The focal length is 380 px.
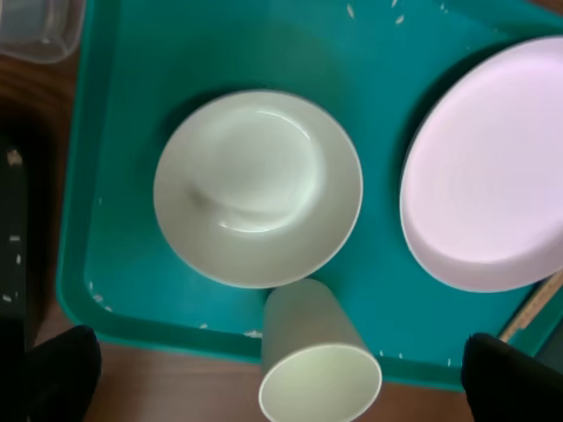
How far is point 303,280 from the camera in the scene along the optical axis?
0.29m

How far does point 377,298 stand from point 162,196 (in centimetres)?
19.8

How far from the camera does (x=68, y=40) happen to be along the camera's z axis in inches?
8.46

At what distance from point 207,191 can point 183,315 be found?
110 mm

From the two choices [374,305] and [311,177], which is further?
[374,305]

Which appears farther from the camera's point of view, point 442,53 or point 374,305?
point 374,305

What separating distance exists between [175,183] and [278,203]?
7.4cm

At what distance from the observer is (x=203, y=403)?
1.140 ft

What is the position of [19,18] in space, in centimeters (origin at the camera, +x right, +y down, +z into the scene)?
(-14.3, -10.6, 20.7)

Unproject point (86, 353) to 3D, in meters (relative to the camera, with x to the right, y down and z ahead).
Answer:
(-0.046, 0.034, 0.089)

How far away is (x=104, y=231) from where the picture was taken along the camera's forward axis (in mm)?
265

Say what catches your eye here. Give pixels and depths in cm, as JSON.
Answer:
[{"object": "bowl", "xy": [257, 186], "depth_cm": 26.2}]

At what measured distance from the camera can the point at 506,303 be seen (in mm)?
340

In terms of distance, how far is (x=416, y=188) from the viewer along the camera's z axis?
0.28 meters

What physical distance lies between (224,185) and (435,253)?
0.17 meters

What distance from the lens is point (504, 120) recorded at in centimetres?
26.5

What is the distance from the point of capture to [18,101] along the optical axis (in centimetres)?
22.7

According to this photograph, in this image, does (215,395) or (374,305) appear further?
(215,395)
